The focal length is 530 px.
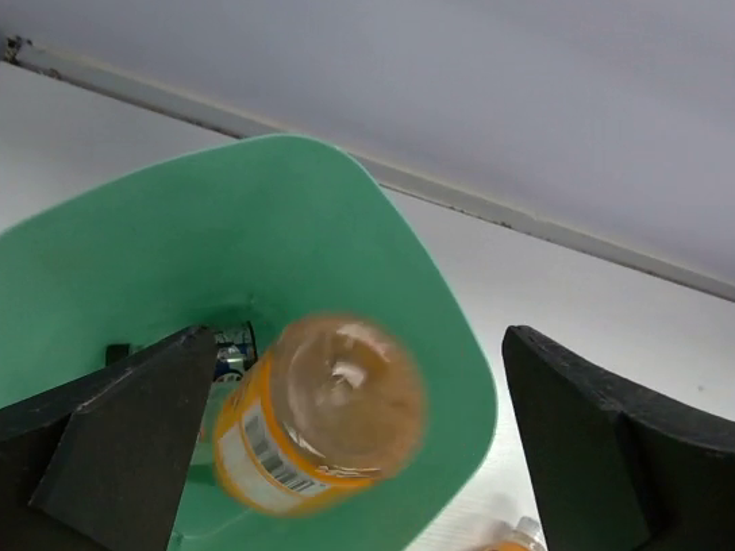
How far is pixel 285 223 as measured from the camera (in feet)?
1.096

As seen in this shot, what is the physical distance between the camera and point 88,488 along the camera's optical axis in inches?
3.42

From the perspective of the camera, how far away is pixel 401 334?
1.034 feet

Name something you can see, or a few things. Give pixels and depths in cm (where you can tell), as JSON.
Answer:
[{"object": "mint-green bin", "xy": [91, 243], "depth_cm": 26.8}, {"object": "blurred orange bottle", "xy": [322, 411]}]

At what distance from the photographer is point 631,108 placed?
1.614 feet

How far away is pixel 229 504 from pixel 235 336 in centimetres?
13.9

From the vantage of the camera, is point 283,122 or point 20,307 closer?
point 20,307

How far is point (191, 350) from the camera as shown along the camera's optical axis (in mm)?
132

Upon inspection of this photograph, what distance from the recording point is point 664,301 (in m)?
0.697

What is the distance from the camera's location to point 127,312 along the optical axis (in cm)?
36.8

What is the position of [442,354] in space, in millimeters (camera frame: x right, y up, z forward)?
(41, -44, 291)

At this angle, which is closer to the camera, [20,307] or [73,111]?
[20,307]

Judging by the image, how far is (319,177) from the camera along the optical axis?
0.974ft

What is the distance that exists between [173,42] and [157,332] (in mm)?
284

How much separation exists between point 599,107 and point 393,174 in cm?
23.3

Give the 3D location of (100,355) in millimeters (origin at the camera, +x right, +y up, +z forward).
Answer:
(-189, -57, 375)

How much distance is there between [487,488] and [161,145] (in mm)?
478

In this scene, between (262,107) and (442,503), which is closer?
(442,503)
